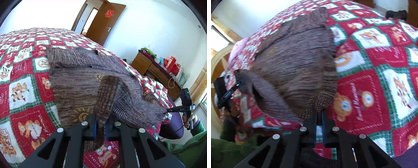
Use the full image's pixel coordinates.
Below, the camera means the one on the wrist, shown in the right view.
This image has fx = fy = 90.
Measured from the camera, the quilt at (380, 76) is 4.1 in away.
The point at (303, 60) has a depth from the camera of 9.4 in.
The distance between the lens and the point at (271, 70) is 11.1 in.
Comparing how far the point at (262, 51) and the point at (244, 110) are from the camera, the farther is the point at (262, 51).
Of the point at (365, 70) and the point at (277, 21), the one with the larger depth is the point at (277, 21).
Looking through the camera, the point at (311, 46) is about 9.6 in away.
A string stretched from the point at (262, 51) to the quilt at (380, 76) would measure 19.8 in.
